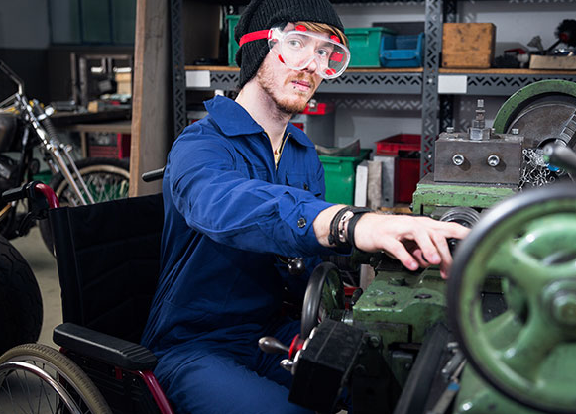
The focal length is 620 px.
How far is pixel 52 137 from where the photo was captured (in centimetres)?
340

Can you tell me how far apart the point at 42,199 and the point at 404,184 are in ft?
6.70

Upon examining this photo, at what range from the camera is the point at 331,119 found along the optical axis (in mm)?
3638

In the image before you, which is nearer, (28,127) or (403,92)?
(403,92)

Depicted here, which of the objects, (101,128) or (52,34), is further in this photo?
(52,34)

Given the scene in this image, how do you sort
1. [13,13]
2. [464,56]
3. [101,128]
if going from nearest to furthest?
[464,56], [101,128], [13,13]

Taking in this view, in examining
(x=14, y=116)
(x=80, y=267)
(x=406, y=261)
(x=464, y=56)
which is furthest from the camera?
(x=14, y=116)

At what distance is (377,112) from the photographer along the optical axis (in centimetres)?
362

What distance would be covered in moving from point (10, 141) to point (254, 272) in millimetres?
2536

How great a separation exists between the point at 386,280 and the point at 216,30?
2.84 meters

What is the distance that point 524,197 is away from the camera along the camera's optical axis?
1.98ft

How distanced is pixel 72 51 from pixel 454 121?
20.4 feet

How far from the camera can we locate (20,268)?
6.68 feet

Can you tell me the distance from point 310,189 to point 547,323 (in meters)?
1.06

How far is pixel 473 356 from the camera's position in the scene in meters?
0.62

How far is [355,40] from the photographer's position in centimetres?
295

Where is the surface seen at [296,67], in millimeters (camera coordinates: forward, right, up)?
(1414, 20, 318)

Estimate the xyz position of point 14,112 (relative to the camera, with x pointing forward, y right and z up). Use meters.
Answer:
(3.54, -1.57, 0.54)

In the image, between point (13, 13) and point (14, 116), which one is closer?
point (14, 116)

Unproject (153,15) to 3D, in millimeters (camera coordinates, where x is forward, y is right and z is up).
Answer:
(3194, -697, 991)

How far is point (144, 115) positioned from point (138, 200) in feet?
5.96

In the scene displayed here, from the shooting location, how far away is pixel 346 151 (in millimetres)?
3107

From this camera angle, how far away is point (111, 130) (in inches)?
168
